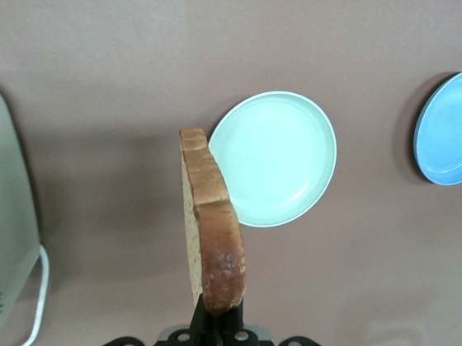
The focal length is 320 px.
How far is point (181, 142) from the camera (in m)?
0.19
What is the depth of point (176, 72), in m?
0.40
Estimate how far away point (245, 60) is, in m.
0.42
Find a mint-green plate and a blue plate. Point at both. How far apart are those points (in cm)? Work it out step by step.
Mint-green plate: at (273, 146), depth ≈ 46.4 cm
Blue plate: at (458, 128), depth ≈ 55.7 cm
Difference across the image ≈ 33.8 cm
Depth difference = 55.7 - 46.4 = 9.3 cm
Total distance = √(difference across the image² + depth difference²) = √(33.8² + 9.3²) = 35.1 cm
